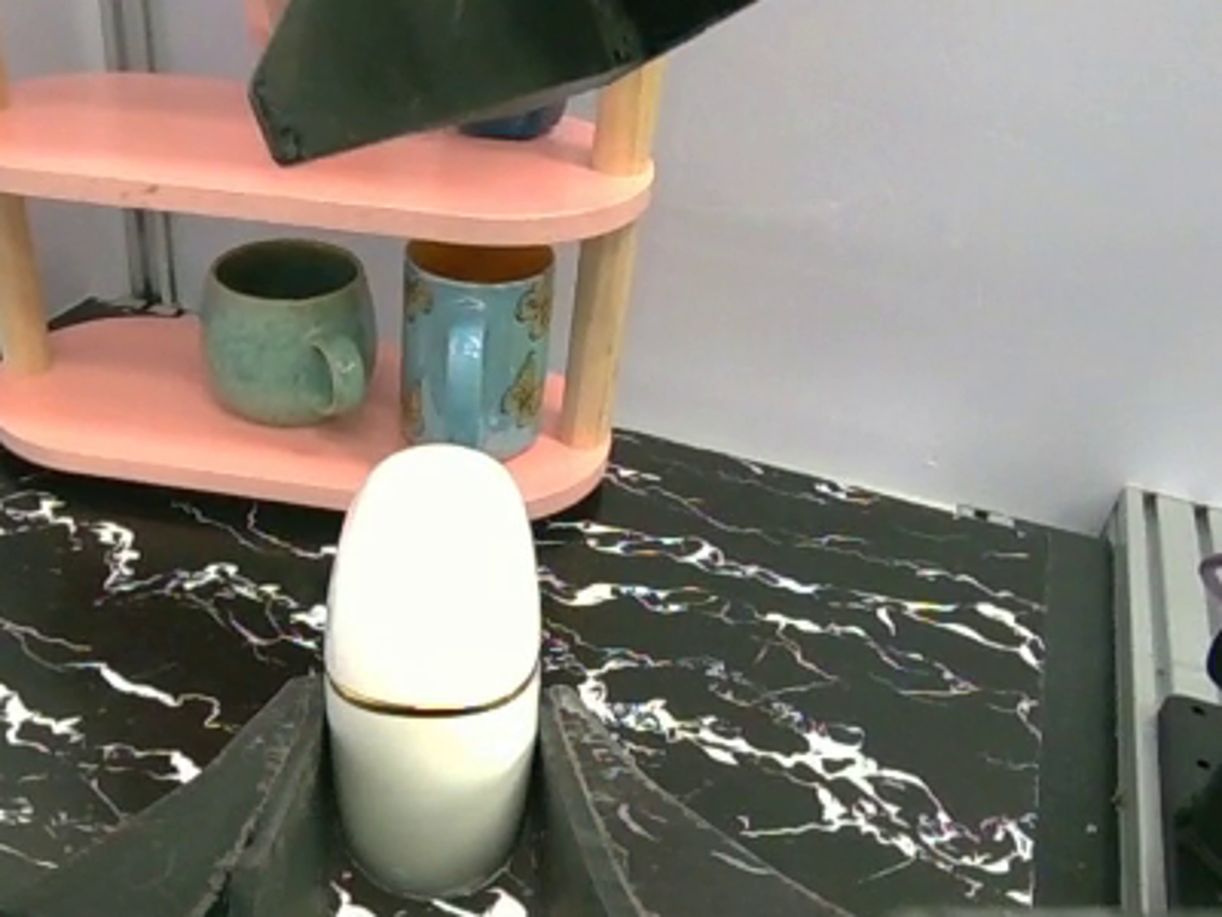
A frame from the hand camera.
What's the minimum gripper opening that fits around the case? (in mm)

22 mm.

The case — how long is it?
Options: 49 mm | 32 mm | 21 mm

49 mm

